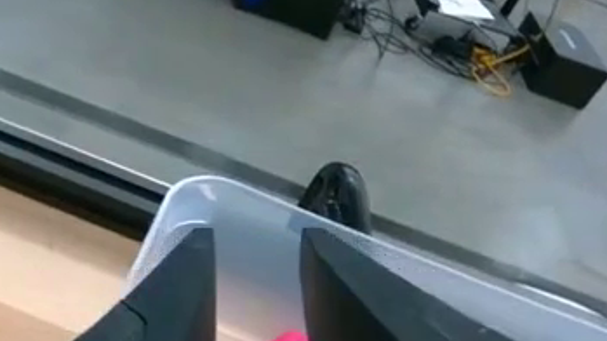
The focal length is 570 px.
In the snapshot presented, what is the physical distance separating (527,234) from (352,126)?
2.172 ft

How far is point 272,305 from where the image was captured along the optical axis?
21.0 cm

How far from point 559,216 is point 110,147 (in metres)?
1.533

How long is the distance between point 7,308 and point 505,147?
232.3 cm

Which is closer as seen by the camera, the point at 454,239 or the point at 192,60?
the point at 454,239

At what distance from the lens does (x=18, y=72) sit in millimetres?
1579

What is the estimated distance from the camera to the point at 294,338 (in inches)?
8.46

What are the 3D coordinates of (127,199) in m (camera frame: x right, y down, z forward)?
(-0.075, 0.012, 0.236)

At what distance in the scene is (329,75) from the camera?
227.9 cm

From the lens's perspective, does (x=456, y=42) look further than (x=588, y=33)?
No

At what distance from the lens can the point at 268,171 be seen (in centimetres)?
169.4

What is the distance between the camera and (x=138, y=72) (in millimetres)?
1811

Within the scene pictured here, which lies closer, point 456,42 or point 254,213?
point 254,213

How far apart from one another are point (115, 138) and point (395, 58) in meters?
1.476

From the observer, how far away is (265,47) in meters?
2.256

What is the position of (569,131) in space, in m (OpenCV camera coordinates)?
(1.134, -0.172, 2.656)

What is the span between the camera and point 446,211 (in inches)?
74.11
